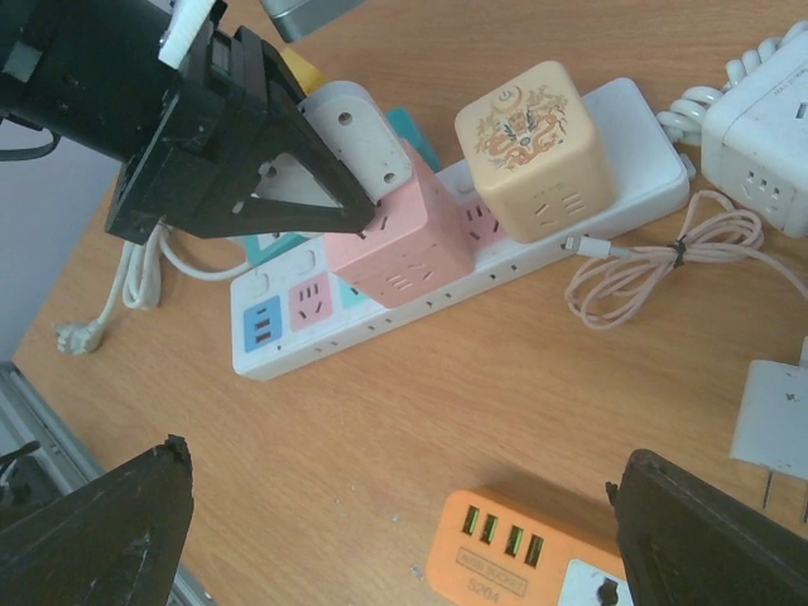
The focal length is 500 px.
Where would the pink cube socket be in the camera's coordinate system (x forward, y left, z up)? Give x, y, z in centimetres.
[24.6, -0.6, 2.3]
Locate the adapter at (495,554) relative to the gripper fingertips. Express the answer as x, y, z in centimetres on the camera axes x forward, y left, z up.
[12.5, -4.2, -8.0]
